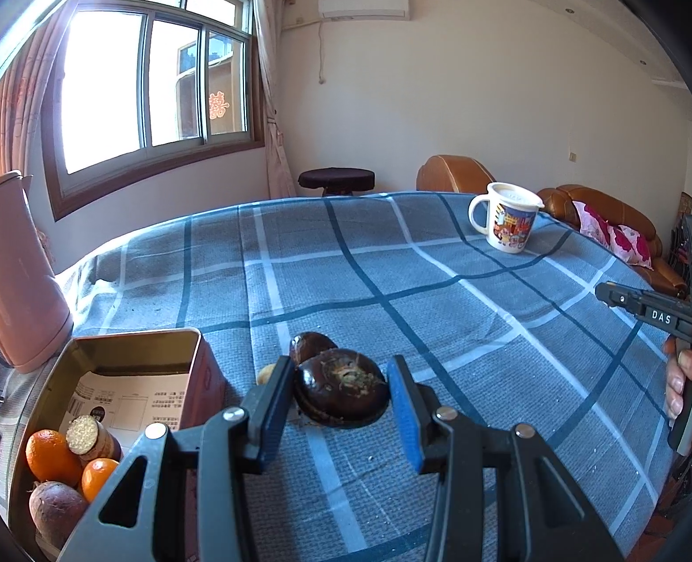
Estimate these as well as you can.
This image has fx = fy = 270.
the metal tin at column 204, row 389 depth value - 14.1 cm.
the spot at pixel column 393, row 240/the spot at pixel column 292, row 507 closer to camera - The spot at pixel column 292, row 507.
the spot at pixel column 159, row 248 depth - 30.7 cm.
